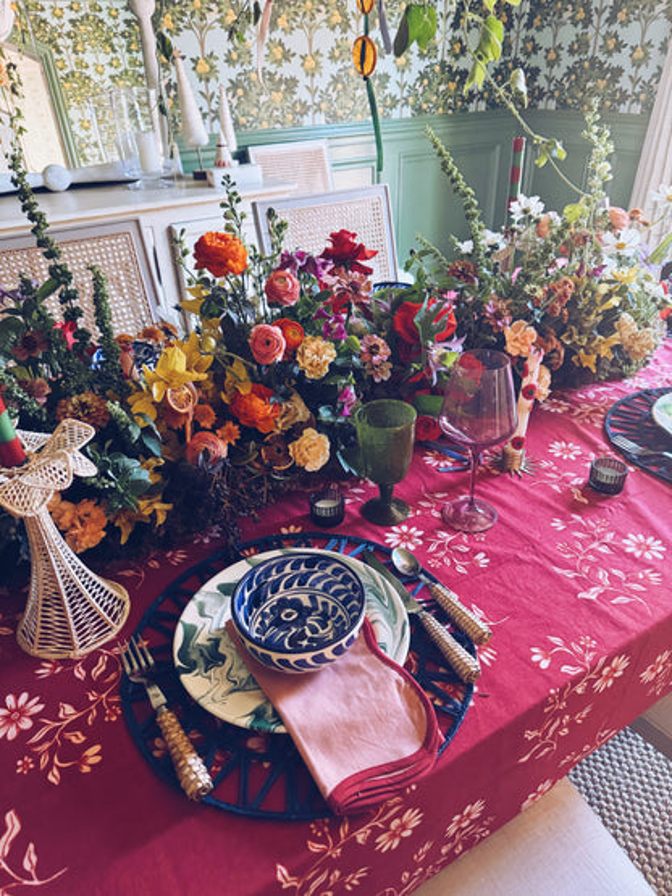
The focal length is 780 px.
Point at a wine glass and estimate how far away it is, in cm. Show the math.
Position in the image: (477, 425)
Opposite edges: (467, 531), (483, 349)
Apparent size = sqrt((483 - 467)^2 + (531 - 349)^2) = 183 px
True size ≈ 24.0 cm
Depth = focal length * true size / apparent size = 780 * 24.0 / 183 = 102.3 cm
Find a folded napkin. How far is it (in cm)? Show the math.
Position in the image: (354, 722)
Opposite edges: (230, 620), (419, 777)
Apparent size = sqrt((419 - 230)^2 + (777 - 620)^2) = 246 px
True size ≈ 24.1 cm
Depth = focal length * true size / apparent size = 780 * 24.1 / 246 = 76.4 cm
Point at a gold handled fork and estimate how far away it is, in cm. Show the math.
Position in the image: (167, 722)
Opposite edges: (130, 641), (202, 796)
Apparent size = sqrt((202 - 130)^2 + (796 - 641)^2) = 171 px
True size ≈ 16.7 cm
Depth = focal length * true size / apparent size = 780 * 16.7 / 171 = 76.2 cm
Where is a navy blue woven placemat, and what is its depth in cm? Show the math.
Position in the image: (257, 753)
Opposite edges: (131, 730), (474, 653)
Apparent size = sqrt((474 - 131)^2 + (730 - 653)^2) = 352 px
True size ≈ 35.1 cm
Depth = focal length * true size / apparent size = 780 * 35.1 / 352 = 77.8 cm
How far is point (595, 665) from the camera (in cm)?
86.4
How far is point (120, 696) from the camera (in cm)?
83.9
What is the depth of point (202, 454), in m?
1.009
